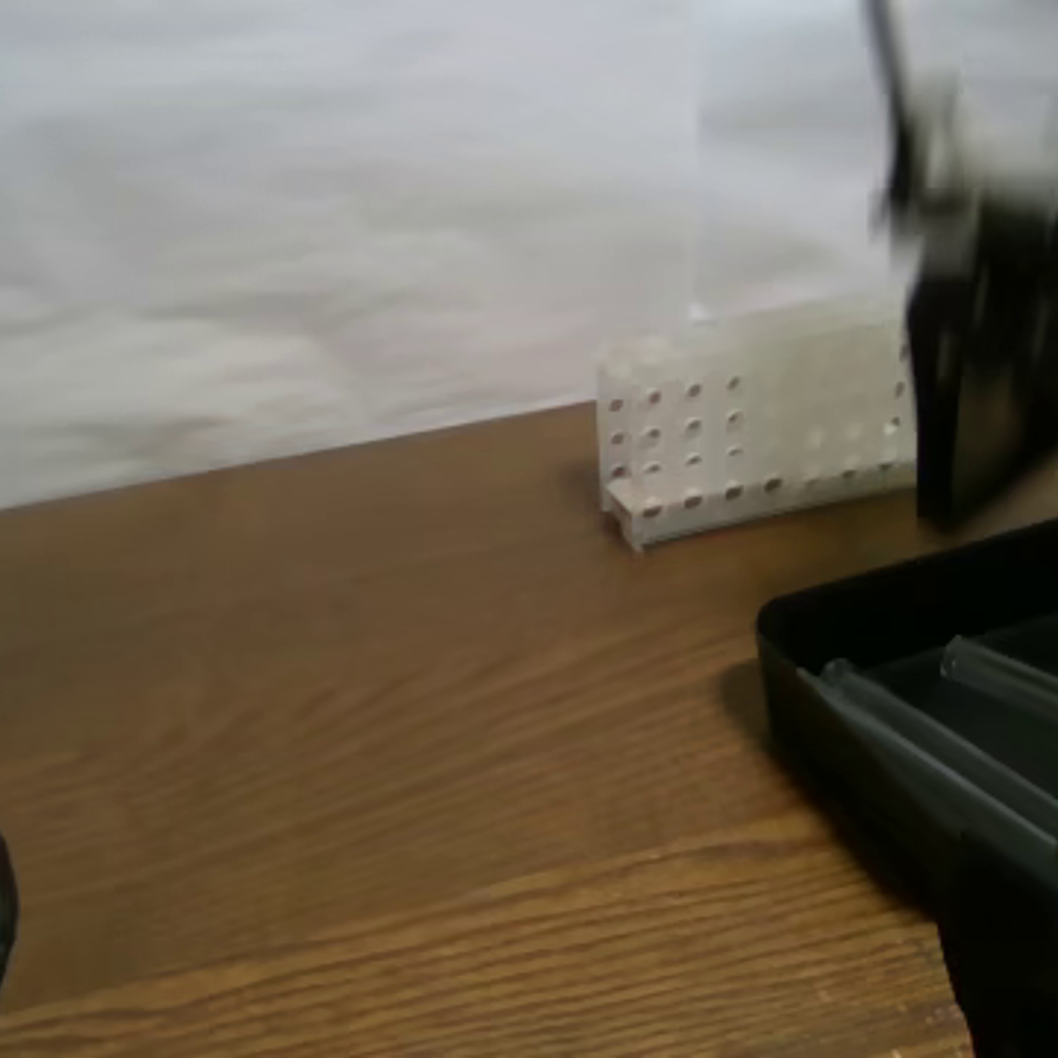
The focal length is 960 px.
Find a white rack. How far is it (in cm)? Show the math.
Location: (756, 409)
Endpoints: (732, 322), (776, 514)
Apparent span = √((776 − 732)² + (514 − 322)²) = 197 px
Real span ≈ 10.3 cm
Distance from the camera = focal length × real span ÷ apparent span = 960 × 10.3 ÷ 197 = 50.2 cm
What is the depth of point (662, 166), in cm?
59.8
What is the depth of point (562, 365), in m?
0.646
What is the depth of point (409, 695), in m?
0.404
